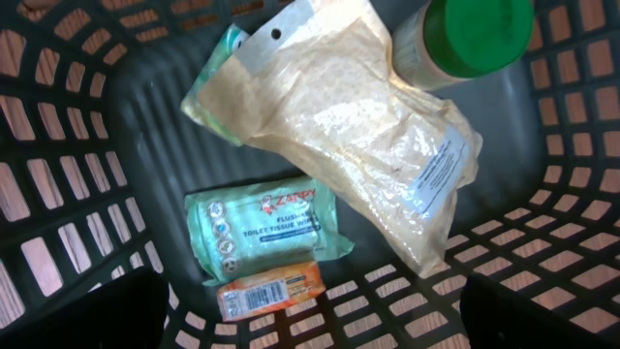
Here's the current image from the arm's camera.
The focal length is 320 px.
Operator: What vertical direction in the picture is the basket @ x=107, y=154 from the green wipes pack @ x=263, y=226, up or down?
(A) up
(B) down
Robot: A
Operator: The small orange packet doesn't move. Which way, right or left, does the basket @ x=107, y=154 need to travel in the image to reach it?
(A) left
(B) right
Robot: B
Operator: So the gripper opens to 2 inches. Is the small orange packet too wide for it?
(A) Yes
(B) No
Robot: B
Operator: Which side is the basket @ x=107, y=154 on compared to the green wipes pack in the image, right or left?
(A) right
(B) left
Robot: B
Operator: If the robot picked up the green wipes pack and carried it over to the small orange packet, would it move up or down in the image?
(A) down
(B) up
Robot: A
